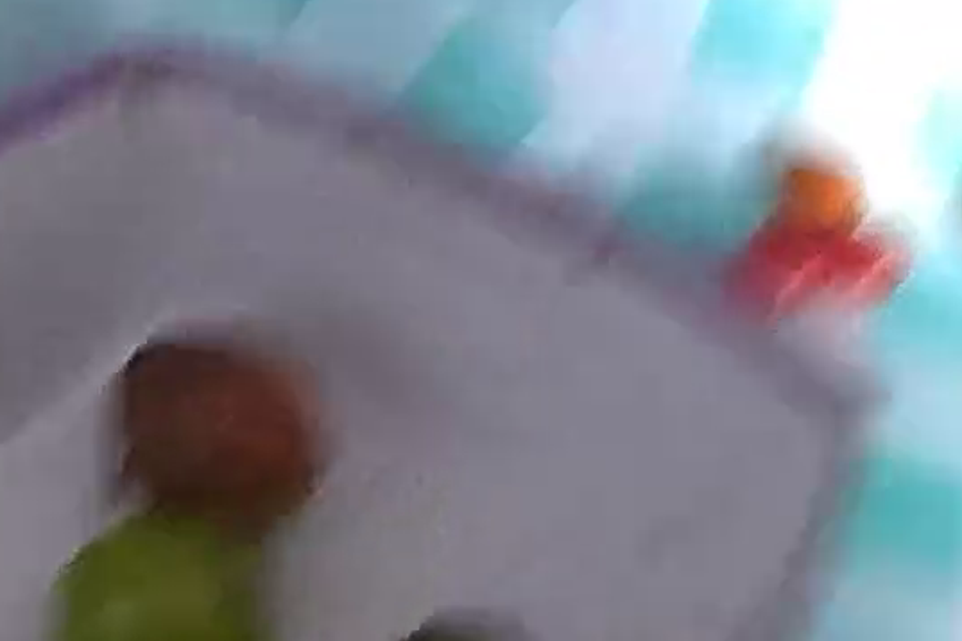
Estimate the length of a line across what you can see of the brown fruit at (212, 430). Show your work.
Physical size ~ 6.6 cm
Endpoints: (117, 407), (323, 458)
Size in the image = sqrt((323 - 117)**2 + (458 - 407)**2) = 212 px
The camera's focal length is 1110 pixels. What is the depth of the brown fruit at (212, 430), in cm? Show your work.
Depth = focal length * physical size / size in the image = 1110 * 6.6 / 212 = 34.6 cm
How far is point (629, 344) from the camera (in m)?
0.297
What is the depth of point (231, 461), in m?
0.325
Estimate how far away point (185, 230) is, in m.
0.376
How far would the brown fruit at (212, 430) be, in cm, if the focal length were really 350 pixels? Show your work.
Depth = focal length * physical size / size in the image = 350 * 6.6 / 212 = 10.9 cm
